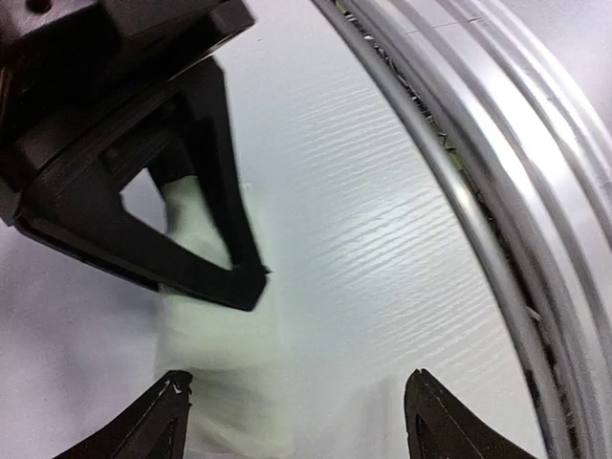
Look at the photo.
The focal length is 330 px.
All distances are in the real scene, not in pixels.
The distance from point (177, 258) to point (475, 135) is 13.7 centimeters.
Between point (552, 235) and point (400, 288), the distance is 7.5 centimeters.
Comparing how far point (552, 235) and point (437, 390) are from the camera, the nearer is point (437, 390).
